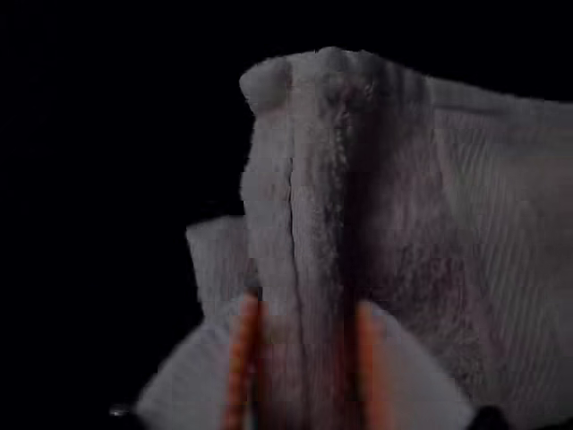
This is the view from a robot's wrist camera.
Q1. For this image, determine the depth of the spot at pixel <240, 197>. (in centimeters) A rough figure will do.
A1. 14 centimeters.

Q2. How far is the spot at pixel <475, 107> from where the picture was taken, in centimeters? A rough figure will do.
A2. 14 centimeters.

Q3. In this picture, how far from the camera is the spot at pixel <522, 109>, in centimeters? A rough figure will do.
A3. 14 centimeters.

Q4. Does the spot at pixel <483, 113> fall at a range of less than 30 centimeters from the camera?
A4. Yep.

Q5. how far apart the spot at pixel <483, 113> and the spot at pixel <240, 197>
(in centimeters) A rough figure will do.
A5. 8 centimeters.

